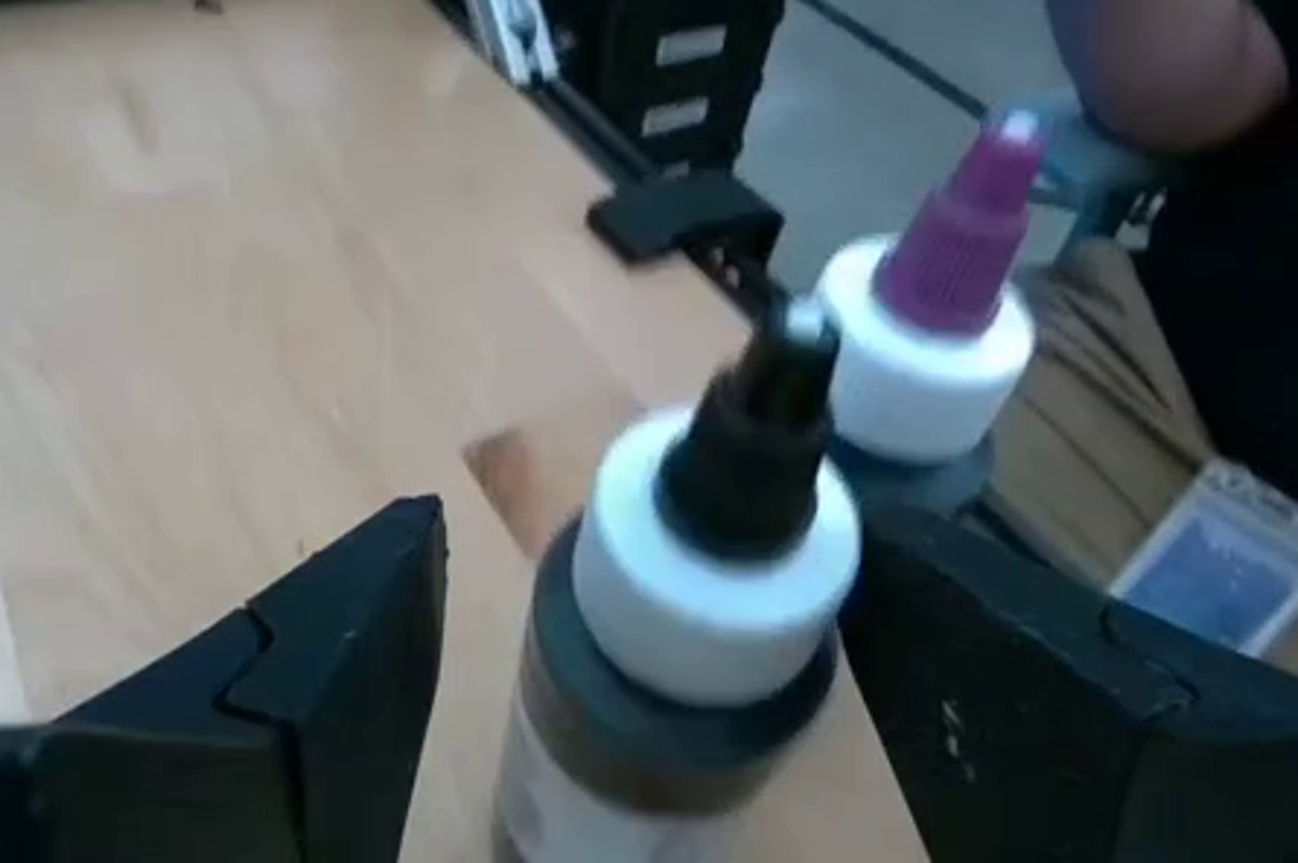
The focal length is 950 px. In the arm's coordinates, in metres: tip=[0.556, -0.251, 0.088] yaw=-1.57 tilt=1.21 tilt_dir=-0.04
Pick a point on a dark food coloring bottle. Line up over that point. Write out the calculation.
Dark food coloring bottle: pixel (689, 578)
Where the gripper would land: (631, 515)
Gap right in the image ≈ 0.001 m
Gap up in the image ≈ -0.020 m
Image right, in the arm's axes = (cos(yaw), sin(yaw)) = (cos(-1.57), sin(-1.57)) = (0.001, -1.000)
Image up, in the arm's axes = (-sin(yaw), cos(yaw)) = (1.000, 0.001)
Move = gap right * image right + gap up * image up = 0.001 * (0.001, -1.000) + (-0.020) * (1.000, 0.001) = (-0.020, -0.001) m
Goal = tip + move = (0.556, -0.251) + (-0.020, -0.001) = (0.536, -0.252) m
Distance to move = sqrt((-0.020)^2 + (-0.001)^2) = 0.02002 m
Lined up before moving (within 0.02 m)? 0.02002 >= 0.02, so no
